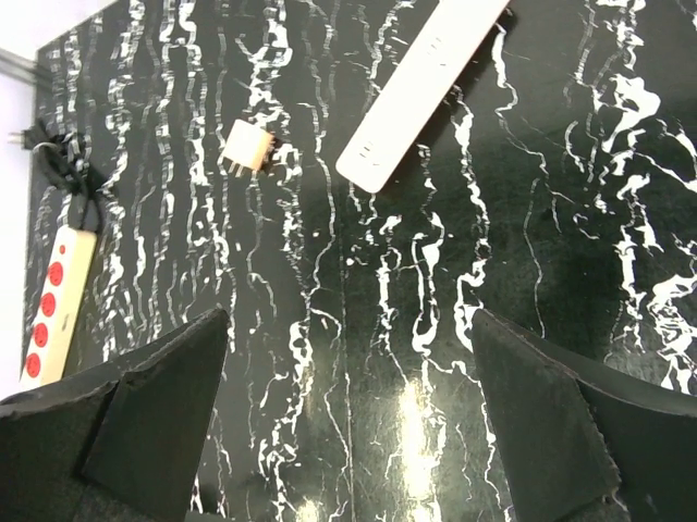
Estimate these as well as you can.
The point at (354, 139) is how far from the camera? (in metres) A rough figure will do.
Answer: Close to 0.38 m.
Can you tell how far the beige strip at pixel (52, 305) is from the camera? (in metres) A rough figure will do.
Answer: That's 0.59 m.
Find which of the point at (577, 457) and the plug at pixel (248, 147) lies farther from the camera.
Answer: The plug at pixel (248, 147) is more distant.
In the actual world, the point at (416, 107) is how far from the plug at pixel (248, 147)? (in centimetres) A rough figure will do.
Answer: About 19 cm, straight-line.
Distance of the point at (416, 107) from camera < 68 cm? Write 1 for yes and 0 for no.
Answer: 1
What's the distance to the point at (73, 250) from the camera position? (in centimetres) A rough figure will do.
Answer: It's roughly 58 cm from the lens.
